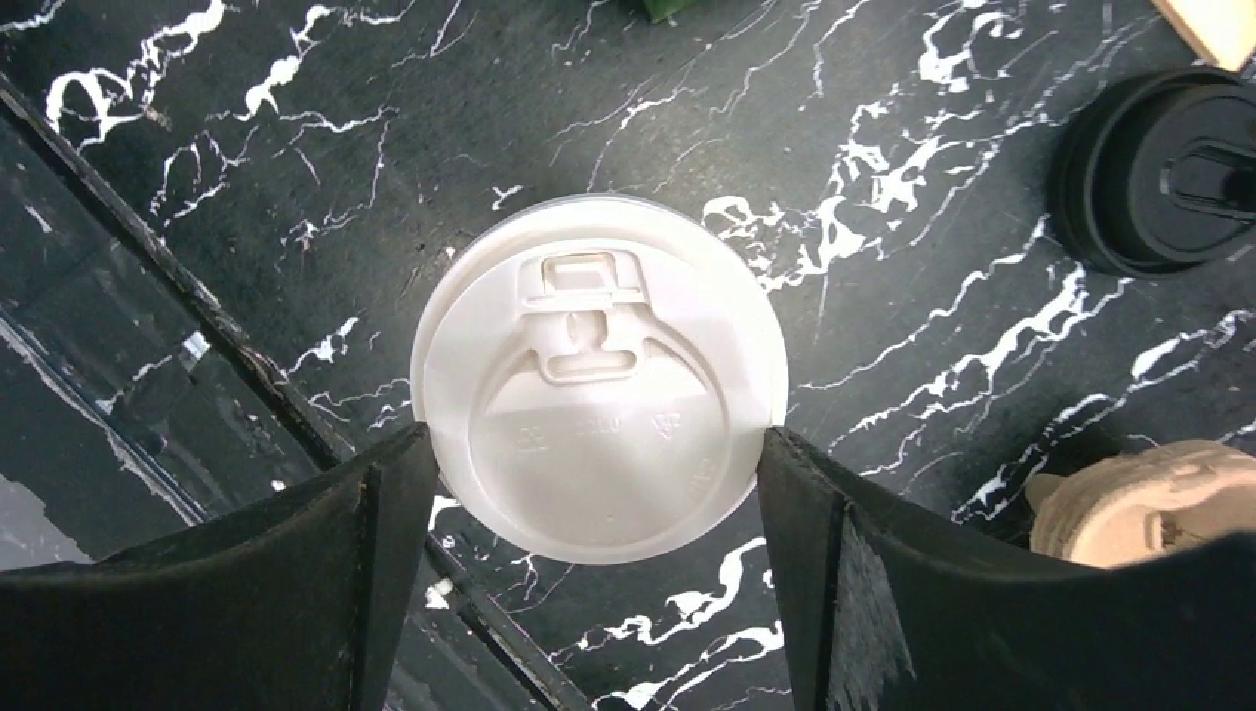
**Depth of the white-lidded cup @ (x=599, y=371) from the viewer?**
13.9 cm

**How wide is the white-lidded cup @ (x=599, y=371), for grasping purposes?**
8.0 cm

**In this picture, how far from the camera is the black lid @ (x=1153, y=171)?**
26.3 cm

